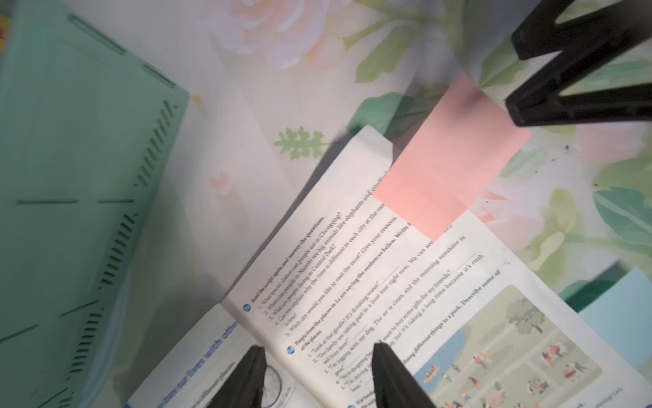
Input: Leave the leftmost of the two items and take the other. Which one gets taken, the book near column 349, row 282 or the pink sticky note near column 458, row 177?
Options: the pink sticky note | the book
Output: the pink sticky note
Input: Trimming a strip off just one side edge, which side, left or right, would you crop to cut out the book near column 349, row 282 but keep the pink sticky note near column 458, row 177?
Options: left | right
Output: left
